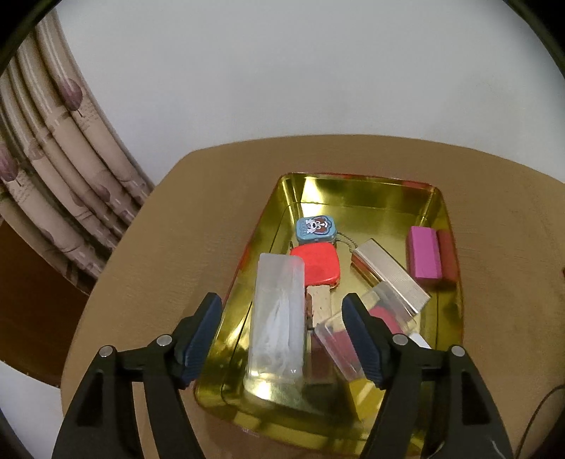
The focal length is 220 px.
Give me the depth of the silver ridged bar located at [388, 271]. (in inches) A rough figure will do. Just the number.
7
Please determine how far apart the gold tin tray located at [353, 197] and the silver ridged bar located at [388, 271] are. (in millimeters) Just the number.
101
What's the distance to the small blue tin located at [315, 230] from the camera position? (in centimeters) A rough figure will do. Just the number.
21
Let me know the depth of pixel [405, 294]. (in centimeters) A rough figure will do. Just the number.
16
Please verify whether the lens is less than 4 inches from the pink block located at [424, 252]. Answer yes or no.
No.
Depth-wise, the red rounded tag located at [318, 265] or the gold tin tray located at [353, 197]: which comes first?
red rounded tag
